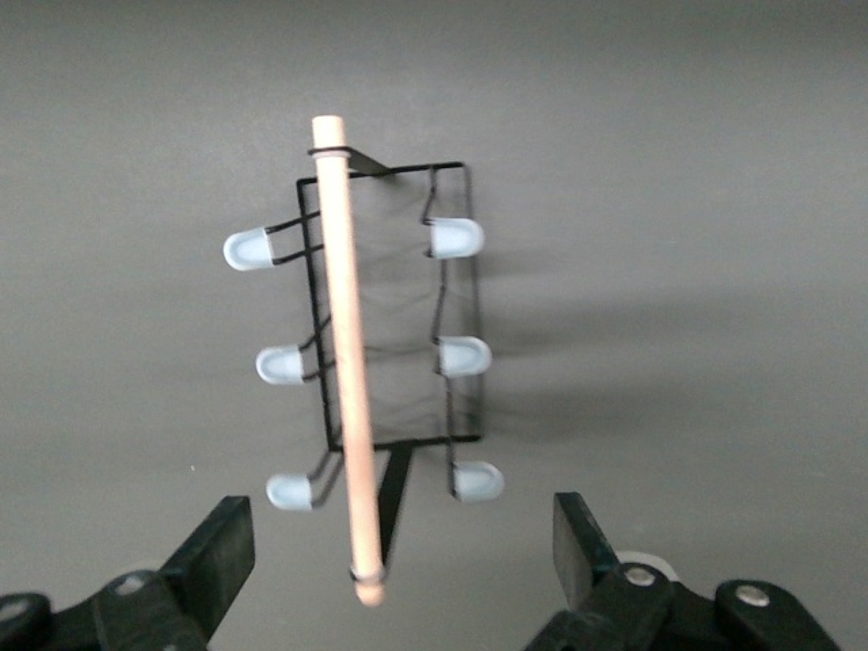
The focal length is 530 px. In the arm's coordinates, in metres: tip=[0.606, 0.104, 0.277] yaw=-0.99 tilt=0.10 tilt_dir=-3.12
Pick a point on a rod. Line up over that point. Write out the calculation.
Rod: at (346, 351)
Where the gripper would land: (443, 350)
Offset right in the picture ≈ -0.037 m
Offset up in the picture ≈ 0.038 m
Picture right, in the arm's axes = (cos(yaw), sin(yaw)) = (cos(-0.99), sin(-0.99)) = (0.549, -0.836)
Picture up, in the arm's axes = (-sin(yaw), cos(yaw)) = (0.836, 0.549)
Move = offset right × picture right + offset up × picture up = -0.037 × (0.549, -0.836) + 0.038 × (0.836, 0.549) = (0.011, 0.052) m
New position = tip + move = (0.606, 0.104) + (0.011, 0.052) = (0.617, 0.156) m
Distance to move = √(0.011² + 0.052²) = 0.053 m
Lined up to begin with (within 0.02 m)? 0.053 ≥ 0.02, so no
